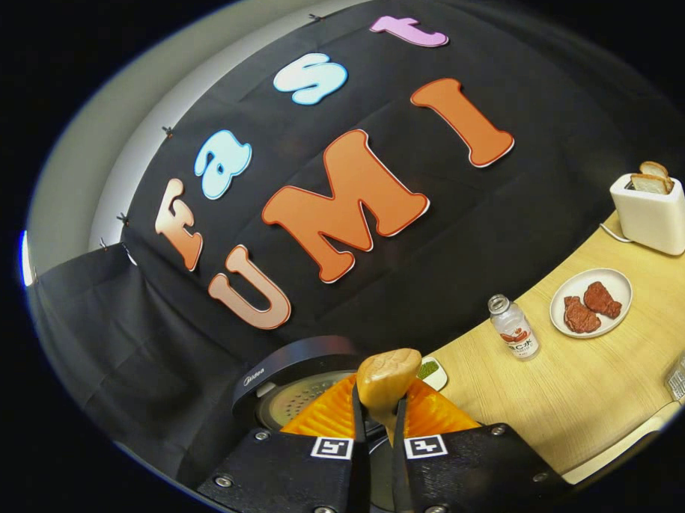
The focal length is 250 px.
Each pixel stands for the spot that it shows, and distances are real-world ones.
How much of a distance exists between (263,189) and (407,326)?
630 mm

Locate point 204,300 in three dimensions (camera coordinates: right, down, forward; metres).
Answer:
(-0.567, 0.191, 0.849)

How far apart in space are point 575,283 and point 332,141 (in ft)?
2.44

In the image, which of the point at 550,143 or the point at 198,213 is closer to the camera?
the point at 550,143

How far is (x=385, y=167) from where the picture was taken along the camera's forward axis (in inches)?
21.98

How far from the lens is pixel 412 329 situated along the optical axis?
0.68 metres

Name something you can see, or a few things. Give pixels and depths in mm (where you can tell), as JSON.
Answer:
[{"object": "small capped bottle", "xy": [513, 327], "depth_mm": 340}, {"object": "white toaster", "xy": [650, 214]}]

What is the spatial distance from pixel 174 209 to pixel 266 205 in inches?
17.76

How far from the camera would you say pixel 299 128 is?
574 millimetres

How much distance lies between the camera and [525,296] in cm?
52.6

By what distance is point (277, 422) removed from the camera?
9.22 inches

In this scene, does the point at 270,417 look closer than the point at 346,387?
No

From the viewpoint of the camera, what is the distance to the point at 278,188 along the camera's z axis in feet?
2.09

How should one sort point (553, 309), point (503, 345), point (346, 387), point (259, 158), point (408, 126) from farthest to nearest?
1. point (259, 158)
2. point (408, 126)
3. point (503, 345)
4. point (553, 309)
5. point (346, 387)

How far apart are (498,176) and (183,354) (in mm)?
1279

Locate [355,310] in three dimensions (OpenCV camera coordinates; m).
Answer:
(0.038, 0.184, 0.702)

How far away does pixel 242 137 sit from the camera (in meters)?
0.62

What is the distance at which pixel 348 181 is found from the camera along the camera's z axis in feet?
1.93
